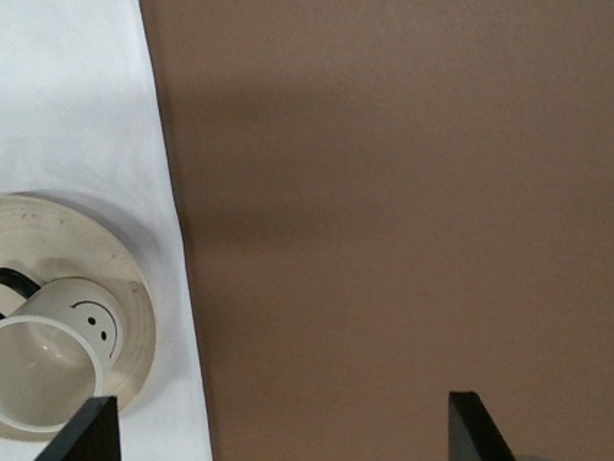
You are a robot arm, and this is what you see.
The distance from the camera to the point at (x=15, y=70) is 43.9 cm.
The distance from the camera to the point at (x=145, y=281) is 47.7 cm.
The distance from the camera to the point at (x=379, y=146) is 46.2 cm.
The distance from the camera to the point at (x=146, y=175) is 46.4 cm.
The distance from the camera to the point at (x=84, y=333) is 41.8 cm.
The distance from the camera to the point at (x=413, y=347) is 51.4 cm.
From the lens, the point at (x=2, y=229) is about 47.2 cm away.
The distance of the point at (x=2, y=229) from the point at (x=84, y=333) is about 13.1 cm.
